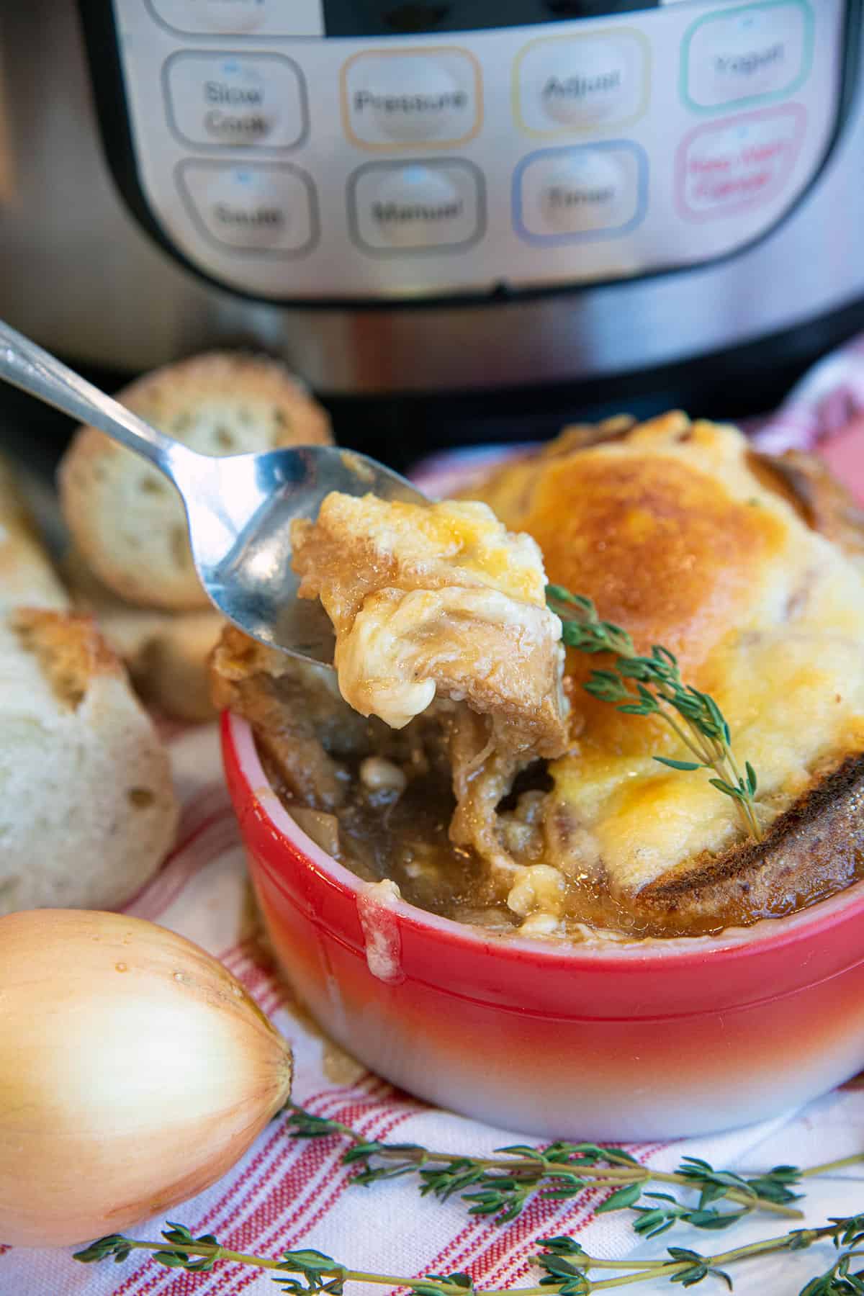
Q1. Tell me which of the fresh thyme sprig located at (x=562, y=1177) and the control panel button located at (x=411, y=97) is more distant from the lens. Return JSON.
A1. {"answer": "control panel button"}

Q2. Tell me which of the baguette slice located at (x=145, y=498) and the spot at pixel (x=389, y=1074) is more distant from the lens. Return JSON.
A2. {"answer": "baguette slice located at (x=145, y=498)"}

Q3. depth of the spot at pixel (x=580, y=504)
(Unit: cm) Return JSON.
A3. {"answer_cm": 36.9}

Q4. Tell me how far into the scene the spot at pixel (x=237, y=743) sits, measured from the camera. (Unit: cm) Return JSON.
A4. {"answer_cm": 35.4}

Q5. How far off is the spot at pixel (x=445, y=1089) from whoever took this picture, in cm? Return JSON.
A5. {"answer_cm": 34.6}

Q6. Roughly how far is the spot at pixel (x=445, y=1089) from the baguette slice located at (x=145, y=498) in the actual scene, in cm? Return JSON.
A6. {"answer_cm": 15.1}

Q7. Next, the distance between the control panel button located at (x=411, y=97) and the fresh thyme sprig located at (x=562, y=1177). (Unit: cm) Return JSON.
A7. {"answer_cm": 21.6}

